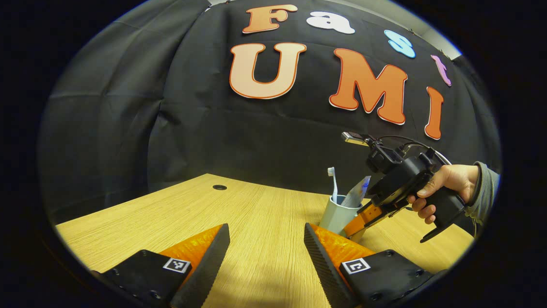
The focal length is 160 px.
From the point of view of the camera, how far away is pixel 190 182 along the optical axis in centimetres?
58.1

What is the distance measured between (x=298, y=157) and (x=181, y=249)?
53.2cm

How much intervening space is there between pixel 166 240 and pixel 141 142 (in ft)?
1.79

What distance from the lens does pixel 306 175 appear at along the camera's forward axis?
1.907ft

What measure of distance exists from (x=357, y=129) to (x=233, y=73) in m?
0.58

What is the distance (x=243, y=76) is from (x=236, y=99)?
12.0cm

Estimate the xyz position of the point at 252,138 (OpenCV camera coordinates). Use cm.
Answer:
(-8.1, -6.8, 59.4)

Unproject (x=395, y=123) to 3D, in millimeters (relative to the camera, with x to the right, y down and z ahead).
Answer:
(540, -159, 518)

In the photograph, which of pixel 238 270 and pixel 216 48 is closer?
pixel 238 270

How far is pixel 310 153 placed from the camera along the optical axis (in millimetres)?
575

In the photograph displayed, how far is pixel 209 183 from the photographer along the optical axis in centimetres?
60.6

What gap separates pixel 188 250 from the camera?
0.258 ft

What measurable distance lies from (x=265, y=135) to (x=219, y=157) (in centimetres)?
21.6

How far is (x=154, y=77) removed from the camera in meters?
0.47

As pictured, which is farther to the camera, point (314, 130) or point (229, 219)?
point (314, 130)

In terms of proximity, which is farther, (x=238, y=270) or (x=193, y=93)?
(x=193, y=93)

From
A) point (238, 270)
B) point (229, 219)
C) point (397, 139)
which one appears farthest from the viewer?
point (397, 139)

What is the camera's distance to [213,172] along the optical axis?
2.061ft

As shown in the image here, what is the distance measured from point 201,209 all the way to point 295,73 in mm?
657

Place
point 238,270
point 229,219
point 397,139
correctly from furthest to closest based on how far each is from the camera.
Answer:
1. point 397,139
2. point 229,219
3. point 238,270

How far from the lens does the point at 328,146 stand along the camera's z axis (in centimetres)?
56.7

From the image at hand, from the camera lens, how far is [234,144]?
602mm

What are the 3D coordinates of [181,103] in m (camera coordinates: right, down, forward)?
(-0.402, -0.258, 0.565)
